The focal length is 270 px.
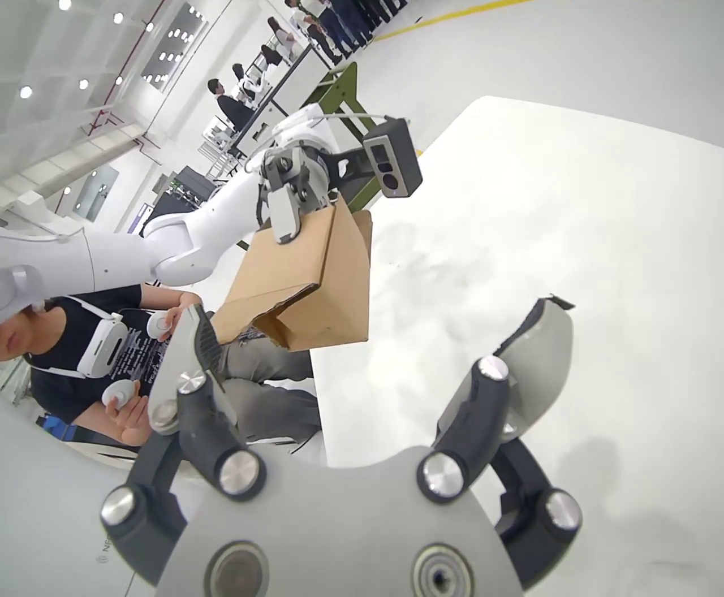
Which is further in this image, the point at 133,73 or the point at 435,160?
the point at 133,73

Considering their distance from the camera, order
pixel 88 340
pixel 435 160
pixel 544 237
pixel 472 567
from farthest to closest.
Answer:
pixel 88 340
pixel 435 160
pixel 544 237
pixel 472 567

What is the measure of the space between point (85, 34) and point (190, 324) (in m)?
6.473

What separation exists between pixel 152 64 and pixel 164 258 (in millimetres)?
6655

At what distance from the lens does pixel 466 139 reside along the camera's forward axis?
0.500m

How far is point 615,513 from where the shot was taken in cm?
17.4

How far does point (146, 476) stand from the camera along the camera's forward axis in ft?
0.210

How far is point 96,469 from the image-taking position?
0.307 m

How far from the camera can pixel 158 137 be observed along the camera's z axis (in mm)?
4961

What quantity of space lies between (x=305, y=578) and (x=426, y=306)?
1.239 ft

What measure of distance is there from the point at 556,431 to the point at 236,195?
18.79 inches

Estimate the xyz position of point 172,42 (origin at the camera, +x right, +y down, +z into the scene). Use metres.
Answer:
(-3.177, -4.418, 4.544)

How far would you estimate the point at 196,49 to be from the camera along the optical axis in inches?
180.76

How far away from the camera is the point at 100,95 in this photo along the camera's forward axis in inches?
178.85

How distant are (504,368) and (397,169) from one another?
0.725 feet

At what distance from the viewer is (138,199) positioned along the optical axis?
16.103 ft

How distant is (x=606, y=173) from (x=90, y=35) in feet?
21.720

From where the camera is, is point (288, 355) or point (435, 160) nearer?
point (435, 160)

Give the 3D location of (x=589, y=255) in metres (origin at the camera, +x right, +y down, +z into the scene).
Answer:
(0.260, -0.032, 0.271)

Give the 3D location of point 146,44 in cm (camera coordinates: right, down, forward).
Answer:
(-359.0, -431.0, 443.7)

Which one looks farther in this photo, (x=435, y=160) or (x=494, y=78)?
(x=494, y=78)

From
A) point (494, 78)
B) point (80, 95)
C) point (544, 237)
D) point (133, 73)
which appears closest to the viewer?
point (544, 237)

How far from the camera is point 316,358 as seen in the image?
0.537m
